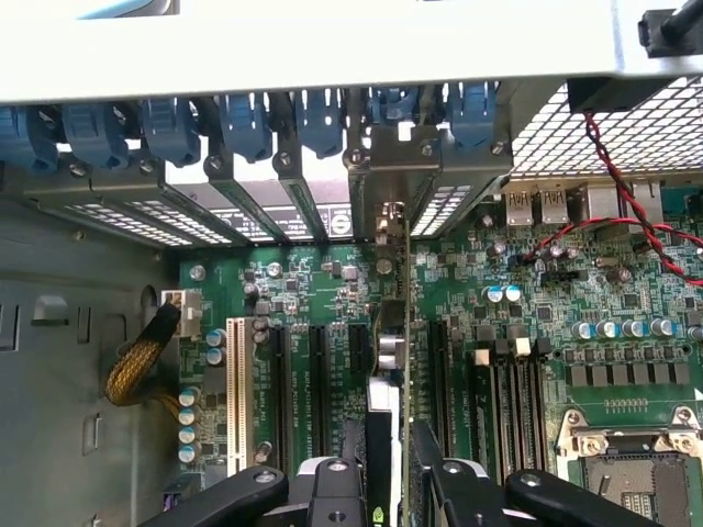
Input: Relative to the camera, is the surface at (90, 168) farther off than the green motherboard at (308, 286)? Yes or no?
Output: no
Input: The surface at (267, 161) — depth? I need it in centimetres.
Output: The camera is 12.6 centimetres from the surface at (267, 161).
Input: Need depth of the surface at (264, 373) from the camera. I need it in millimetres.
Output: Around 225 millimetres.
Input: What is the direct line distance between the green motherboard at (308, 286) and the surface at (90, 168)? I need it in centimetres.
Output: Looks like 12.5 centimetres.
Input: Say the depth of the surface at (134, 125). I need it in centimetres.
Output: Roughly 12.1 centimetres from the viewpoint.
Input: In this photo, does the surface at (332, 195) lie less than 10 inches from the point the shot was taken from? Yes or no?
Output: yes
